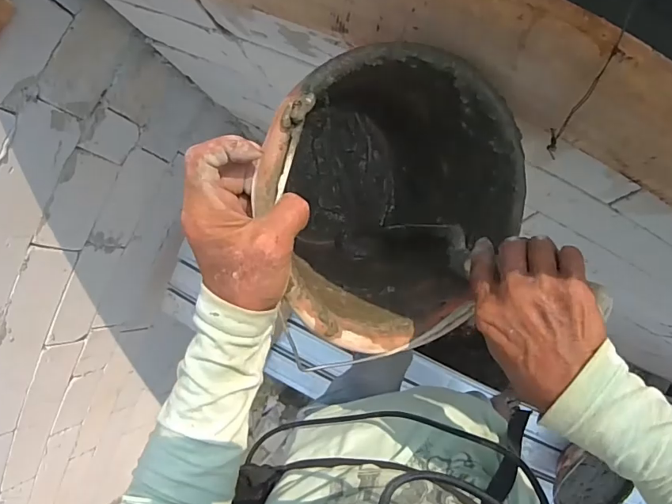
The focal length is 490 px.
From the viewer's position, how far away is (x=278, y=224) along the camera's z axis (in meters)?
0.300

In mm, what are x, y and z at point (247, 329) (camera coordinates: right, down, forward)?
(-58, 51, 314)

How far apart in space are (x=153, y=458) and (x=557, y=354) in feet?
0.986

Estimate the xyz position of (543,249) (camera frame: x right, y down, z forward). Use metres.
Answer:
(0.145, -0.002, 0.319)

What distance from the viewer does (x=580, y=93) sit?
322mm

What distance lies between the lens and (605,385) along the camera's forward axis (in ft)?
0.856

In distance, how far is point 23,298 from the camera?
987 millimetres

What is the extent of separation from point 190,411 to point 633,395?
0.302 meters

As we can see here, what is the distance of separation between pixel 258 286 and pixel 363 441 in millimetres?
246

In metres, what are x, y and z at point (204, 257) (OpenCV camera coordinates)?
(-0.083, 0.003, 0.299)

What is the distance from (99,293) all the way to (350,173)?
3.668 feet

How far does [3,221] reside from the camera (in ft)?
2.727

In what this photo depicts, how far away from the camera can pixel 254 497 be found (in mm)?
429

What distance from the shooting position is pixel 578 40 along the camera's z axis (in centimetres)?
27.1

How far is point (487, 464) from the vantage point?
458 millimetres

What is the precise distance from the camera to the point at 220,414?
0.336 metres

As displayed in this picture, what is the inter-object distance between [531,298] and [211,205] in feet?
0.690
